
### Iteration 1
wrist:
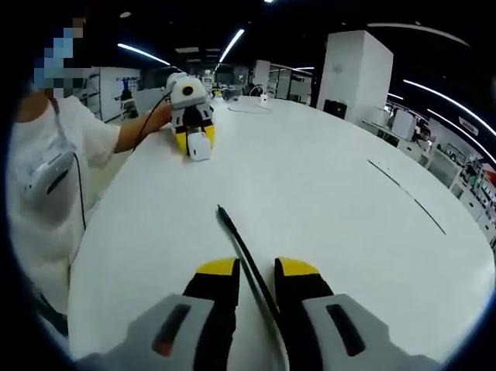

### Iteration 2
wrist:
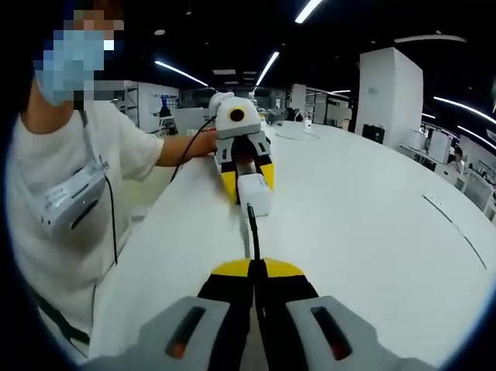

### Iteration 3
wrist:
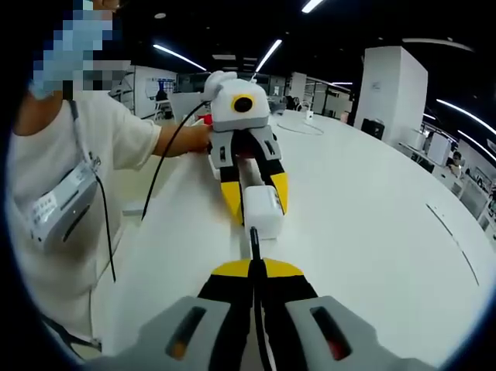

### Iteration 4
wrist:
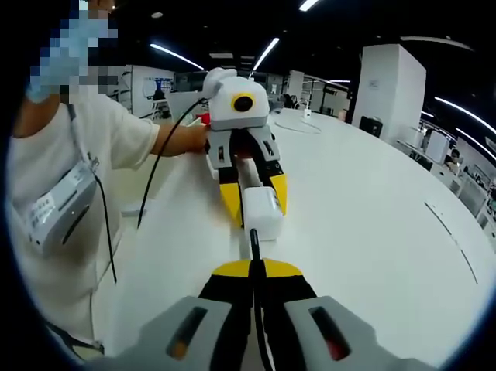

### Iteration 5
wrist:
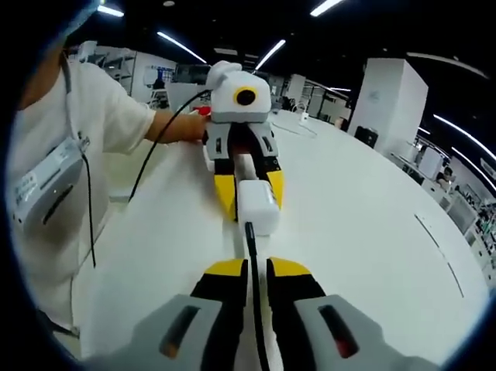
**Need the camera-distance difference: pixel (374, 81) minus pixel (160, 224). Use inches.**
~74.3 inches.

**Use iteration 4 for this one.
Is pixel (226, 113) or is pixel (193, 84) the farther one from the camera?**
Pixel (193, 84).

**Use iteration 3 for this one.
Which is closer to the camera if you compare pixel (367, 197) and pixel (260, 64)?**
Pixel (367, 197).

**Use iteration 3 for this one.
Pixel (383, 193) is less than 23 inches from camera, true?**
Yes.

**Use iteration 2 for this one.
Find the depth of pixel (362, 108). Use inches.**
~99.2 inches.

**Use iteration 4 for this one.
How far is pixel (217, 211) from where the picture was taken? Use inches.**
~7.6 inches.

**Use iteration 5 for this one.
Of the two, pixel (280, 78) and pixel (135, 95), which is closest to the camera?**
Pixel (135, 95).

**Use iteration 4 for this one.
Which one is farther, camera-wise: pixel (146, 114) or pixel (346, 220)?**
Pixel (146, 114).

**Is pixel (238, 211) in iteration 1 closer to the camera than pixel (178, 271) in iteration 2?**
No.

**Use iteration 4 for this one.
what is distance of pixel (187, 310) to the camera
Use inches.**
~1.9 inches.

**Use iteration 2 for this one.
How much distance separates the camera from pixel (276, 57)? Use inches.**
~138.7 inches.

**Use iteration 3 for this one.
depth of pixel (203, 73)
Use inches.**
~196.3 inches.

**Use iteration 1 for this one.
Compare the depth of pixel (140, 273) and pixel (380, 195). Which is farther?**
Pixel (380, 195).

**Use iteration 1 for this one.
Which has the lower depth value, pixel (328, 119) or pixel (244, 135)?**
Pixel (244, 135).

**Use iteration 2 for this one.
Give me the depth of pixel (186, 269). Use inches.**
~4.8 inches.

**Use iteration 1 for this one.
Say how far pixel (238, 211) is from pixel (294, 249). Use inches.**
~2.8 inches.

